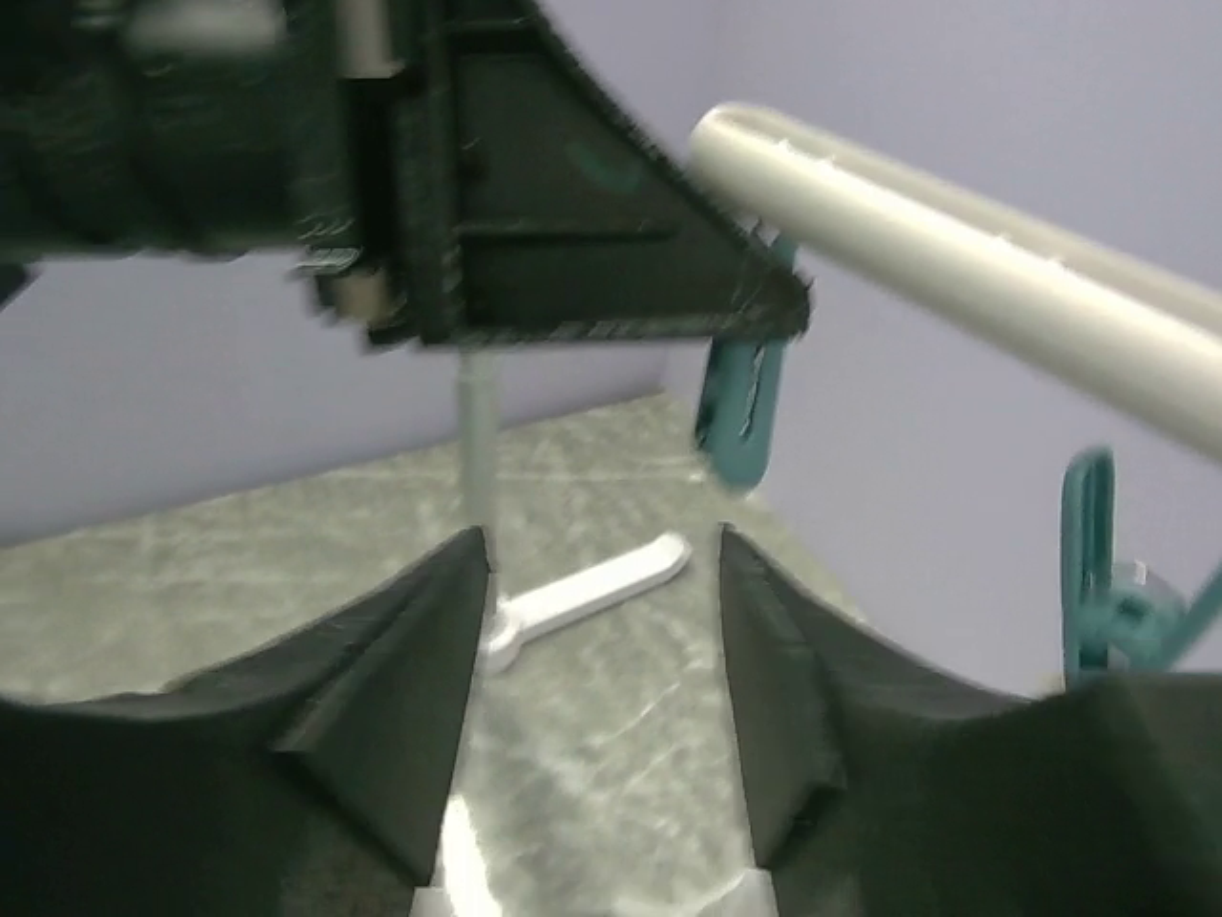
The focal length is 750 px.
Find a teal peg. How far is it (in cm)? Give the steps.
Pixel: (739, 409)
Edges: (726, 484), (747, 343)
Size in pixels = √((747 - 726)² + (484 - 343)²) = 143 px
Actual size ≈ 3.4 cm
Distance from the camera = focal length × actual size / size in pixels = 750 × 3.4 / 143 = 17.8 cm
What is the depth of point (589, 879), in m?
0.461
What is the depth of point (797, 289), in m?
0.170
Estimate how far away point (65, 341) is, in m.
0.553
